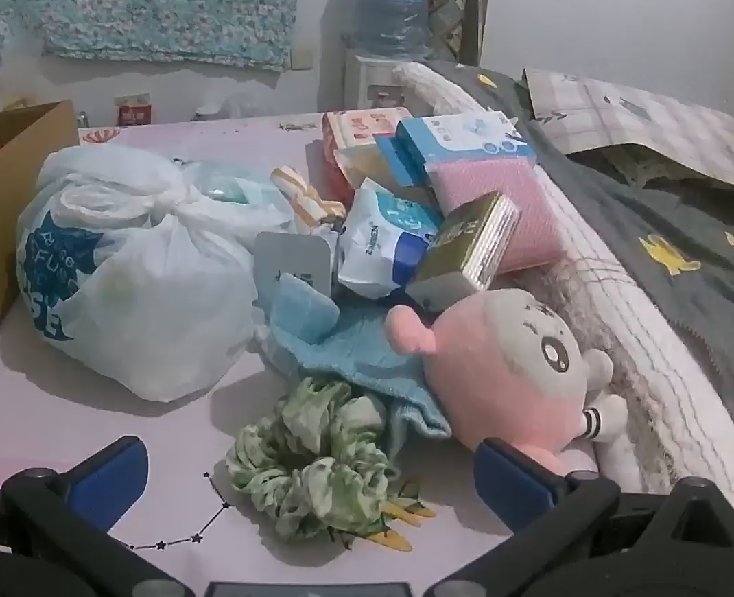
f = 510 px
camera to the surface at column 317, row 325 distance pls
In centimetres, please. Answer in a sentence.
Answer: The depth is 27.3 cm.
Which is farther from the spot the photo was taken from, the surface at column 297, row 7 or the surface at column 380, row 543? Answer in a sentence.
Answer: The surface at column 297, row 7, it's more distant.
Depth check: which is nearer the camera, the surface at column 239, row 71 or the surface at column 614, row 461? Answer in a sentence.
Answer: That's the surface at column 614, row 461.
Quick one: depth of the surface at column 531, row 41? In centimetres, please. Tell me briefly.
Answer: Somewhere near 211.6 cm.
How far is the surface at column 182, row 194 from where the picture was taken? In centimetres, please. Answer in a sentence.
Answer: The depth is 26.0 cm.
